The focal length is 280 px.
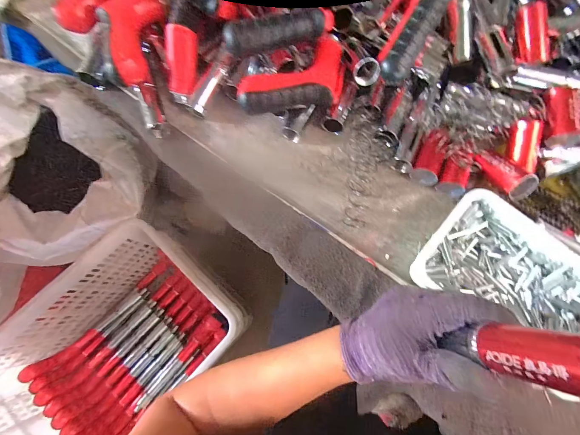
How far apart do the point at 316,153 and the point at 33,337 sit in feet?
2.61

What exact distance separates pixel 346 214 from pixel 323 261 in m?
0.06

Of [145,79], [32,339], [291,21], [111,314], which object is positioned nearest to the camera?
[291,21]

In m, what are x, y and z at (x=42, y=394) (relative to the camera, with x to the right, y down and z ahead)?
(-0.630, 0.451, 0.703)

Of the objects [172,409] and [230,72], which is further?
[230,72]

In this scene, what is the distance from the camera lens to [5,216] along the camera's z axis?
559 mm

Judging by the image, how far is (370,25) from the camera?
12.34 inches

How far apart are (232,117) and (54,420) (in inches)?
34.04

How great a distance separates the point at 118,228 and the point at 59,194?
30.7 centimetres

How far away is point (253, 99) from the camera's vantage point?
303 mm

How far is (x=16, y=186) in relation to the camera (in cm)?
61.9

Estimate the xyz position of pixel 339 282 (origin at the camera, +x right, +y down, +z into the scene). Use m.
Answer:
(0.055, 0.071, 0.303)

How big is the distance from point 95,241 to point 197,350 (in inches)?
15.08

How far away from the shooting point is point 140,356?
0.77 meters

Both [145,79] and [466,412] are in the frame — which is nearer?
[466,412]

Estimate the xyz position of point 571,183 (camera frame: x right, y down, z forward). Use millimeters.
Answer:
(340, -41, 335)

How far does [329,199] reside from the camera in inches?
12.92

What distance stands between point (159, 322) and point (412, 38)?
859 mm

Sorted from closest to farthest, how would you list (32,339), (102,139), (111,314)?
(102,139) < (32,339) < (111,314)

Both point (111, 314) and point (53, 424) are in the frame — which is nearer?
point (53, 424)

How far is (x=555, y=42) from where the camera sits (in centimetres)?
34.8

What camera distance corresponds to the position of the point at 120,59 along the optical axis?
1.011 feet

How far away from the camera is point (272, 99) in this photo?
306mm
